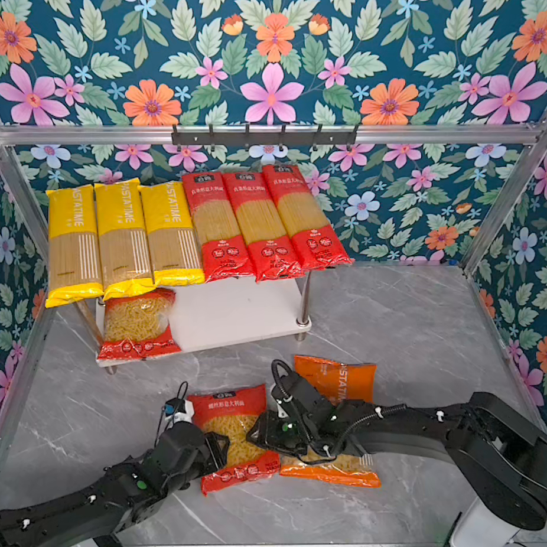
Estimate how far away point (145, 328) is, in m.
0.975
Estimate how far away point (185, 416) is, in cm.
80.9
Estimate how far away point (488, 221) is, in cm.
114.1
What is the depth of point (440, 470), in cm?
87.3
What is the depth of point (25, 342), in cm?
113.3
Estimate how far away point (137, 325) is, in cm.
97.6
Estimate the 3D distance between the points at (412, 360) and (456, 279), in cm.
32.6
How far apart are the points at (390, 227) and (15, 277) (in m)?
0.988
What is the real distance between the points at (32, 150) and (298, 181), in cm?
62.1
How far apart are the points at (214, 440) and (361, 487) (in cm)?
30.1
